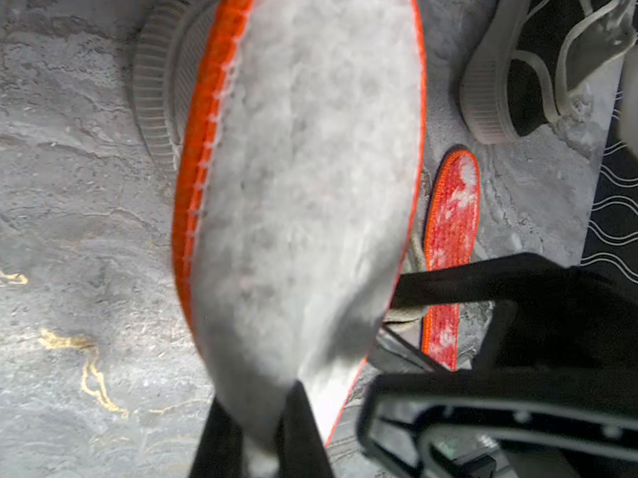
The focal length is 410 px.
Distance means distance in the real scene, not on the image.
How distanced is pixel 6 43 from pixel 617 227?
76.4 cm

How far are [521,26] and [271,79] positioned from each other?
1.188ft

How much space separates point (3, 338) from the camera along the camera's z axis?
191mm

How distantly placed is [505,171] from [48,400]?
0.455 m

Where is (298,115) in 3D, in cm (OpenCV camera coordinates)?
(-0.4, -2.2, 7.4)

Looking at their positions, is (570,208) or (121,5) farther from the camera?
(570,208)

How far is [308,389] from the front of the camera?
0.099 m

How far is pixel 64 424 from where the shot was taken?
22.3cm

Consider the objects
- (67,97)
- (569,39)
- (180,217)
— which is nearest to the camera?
(180,217)

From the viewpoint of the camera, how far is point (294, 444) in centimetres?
7.8

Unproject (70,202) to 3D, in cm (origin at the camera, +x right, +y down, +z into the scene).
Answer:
(-12.8, -1.8, 19.4)

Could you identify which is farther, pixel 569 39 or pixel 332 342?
pixel 569 39

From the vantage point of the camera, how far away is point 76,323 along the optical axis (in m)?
0.212

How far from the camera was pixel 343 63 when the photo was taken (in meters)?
0.077

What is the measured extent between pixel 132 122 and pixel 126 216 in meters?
0.049

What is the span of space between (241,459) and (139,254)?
176 millimetres

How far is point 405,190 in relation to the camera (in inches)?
4.64

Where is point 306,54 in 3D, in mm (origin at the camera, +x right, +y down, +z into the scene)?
(-2, -32, 71)

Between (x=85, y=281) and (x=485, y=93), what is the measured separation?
333 mm

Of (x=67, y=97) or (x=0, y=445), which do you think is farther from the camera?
(x=0, y=445)

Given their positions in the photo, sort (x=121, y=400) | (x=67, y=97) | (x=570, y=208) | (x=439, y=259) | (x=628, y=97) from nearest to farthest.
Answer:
(x=628, y=97) → (x=67, y=97) → (x=121, y=400) → (x=439, y=259) → (x=570, y=208)

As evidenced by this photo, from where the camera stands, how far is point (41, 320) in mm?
200

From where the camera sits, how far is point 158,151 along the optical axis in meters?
0.206
